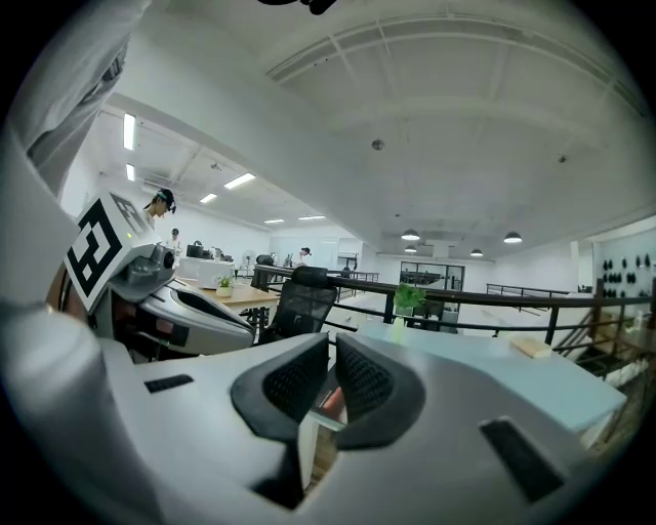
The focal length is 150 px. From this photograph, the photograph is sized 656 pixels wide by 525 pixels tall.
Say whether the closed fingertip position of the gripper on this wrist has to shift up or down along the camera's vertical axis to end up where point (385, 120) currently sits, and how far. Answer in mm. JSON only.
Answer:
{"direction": "up", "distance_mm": 2216}

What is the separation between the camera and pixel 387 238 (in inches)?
255.43

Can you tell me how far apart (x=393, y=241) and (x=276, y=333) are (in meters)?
6.317

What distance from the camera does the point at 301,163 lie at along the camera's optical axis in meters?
2.108

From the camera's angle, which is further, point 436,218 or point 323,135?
point 436,218

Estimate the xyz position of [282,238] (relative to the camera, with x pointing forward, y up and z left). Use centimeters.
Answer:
(620.7, 83.2, 209.9)

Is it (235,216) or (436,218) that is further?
(235,216)

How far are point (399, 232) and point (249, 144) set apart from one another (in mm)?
5852

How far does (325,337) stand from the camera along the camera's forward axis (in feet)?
0.328

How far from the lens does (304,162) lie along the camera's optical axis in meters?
2.146

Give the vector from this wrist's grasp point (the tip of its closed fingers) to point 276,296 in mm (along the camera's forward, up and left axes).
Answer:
(1263, -306, 522)

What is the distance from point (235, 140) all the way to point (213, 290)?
1508mm

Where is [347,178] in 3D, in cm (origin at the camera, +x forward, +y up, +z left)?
(317.9, 175.4, -33.2)

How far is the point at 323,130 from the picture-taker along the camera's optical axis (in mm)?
2197

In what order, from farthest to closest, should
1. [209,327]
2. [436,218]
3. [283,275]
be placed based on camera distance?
[436,218] → [283,275] → [209,327]

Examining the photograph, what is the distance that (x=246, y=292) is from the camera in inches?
52.18

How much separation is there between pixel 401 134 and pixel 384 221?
339.6cm

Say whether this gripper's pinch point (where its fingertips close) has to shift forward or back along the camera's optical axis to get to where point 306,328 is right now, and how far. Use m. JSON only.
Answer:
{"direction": "forward", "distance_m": 0.931}

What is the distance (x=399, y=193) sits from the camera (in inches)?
141.89

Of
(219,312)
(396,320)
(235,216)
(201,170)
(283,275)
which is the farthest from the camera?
(235,216)

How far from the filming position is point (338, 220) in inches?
133.61

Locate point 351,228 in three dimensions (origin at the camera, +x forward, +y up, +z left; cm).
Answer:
(389.9, 77.7, -46.6)

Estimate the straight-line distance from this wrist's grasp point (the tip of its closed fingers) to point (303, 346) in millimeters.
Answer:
24

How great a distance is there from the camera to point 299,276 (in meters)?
1.261

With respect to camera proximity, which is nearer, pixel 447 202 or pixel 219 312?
pixel 219 312

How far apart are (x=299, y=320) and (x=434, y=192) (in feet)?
13.383

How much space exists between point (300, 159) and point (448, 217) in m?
4.671
